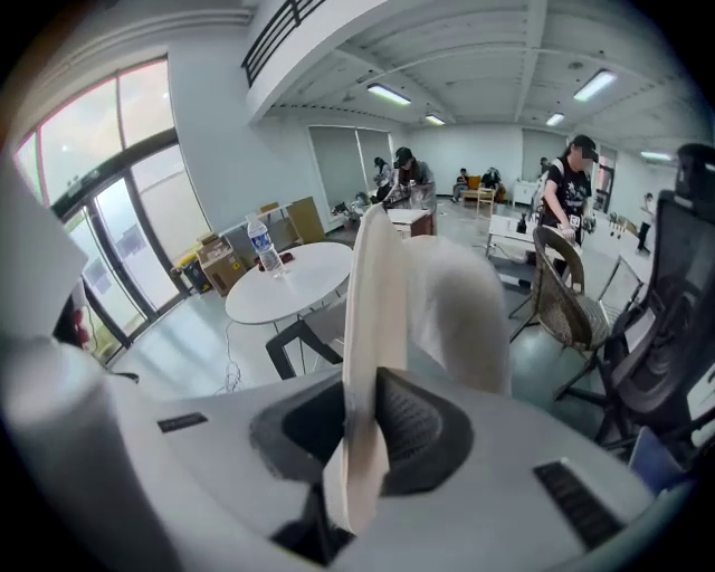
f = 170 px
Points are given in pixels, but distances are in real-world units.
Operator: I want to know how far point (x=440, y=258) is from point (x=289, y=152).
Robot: 3770mm
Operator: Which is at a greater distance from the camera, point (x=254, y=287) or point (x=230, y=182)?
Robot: point (x=230, y=182)
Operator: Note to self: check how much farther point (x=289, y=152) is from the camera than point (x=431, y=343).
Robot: 2284mm
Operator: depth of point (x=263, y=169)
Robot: 2416mm
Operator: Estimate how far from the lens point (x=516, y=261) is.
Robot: 1175mm
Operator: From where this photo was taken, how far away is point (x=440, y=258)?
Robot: 288mm
